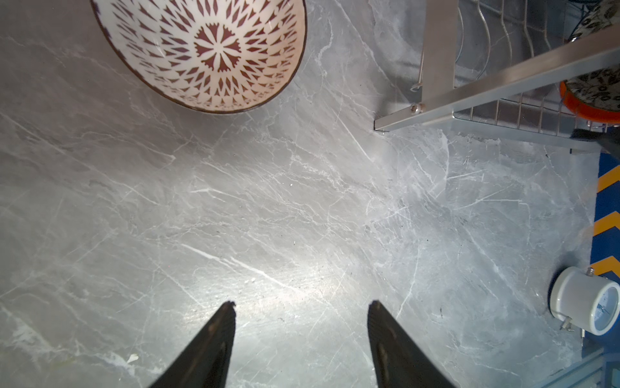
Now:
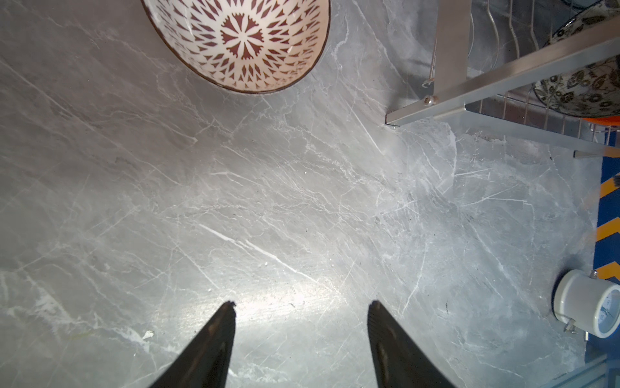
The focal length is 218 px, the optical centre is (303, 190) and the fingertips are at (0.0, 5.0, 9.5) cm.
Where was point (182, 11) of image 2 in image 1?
[150, 25]
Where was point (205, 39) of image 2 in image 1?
[177, 53]
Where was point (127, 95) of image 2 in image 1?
[98, 114]
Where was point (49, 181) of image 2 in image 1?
[19, 209]
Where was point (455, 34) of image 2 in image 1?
[443, 38]
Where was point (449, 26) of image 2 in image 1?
[436, 30]
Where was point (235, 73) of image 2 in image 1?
[211, 88]
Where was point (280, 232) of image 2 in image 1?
[266, 247]
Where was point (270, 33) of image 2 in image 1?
[248, 42]
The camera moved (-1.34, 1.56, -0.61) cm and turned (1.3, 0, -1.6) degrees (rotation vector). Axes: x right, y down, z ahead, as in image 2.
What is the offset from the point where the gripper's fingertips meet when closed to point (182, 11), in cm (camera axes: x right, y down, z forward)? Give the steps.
Match in image 1: (150, 25)
Lens distortion: small
Corrected for the turn = (150, 25) rotated by (-1.3, 0, 1.6) degrees = (157, 29)
Disparity in x = 157 - 182 = -25 px
Pixels from centre = 157 - 303 = -146 px
Depth = (focal length * move right - pixels from centre * move ahead) / disparity = (218 * (-1.34) - (-146) * (-0.61)) / (-25) = (-292.12 - 89.06) / (-25) = -381.18 / (-25) = 15.2 cm
Right of the camera ~ -8.4 cm
Down from the camera ~ -11.7 cm
Offset = (right, down, depth) - fingertips = (-8.4, -11.7, 15.2) - (0.0, 5.0, 9.5) = (-8.4, -16.7, 5.7) cm
Between the fingers? no
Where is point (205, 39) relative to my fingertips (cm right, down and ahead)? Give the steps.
Match in image 1: (177, 53)
Lens distortion: small
Corrected for the turn = (177, 53) rotated by (-1.3, 0, 1.6) degrees = (183, 56)
Disparity in x = 183 - 205 = -22 px
Pixels from centre = 183 - 303 = -120 px
Depth = (focal length * move right - pixels from centre * move ahead) / disparity = (218 * (-1.34) - (-120) * (-0.61)) / (-22) = (-292.12 - 73.2) / (-22) = -365.32 / (-22) = 16.6 cm
Right of the camera ~ -7.5 cm
Down from the camera ~ -10.8 cm
Offset = (right, down, depth) - fingertips = (-7.5, -10.8, 16.6) - (0.0, 5.0, 9.5) = (-7.5, -15.8, 7.1) cm
Between the fingers? no
